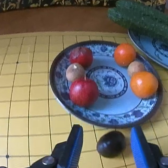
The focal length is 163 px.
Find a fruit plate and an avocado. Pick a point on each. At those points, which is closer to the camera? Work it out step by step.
Fruit plate: at (139, 112), depth ≈ 18.9 cm
Avocado: at (111, 143), depth ≈ 14.0 cm
Compare the depths: 14.0 < 18.9
Answer: avocado
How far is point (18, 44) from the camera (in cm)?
23.2
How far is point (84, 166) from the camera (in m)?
0.143
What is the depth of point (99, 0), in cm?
38.0
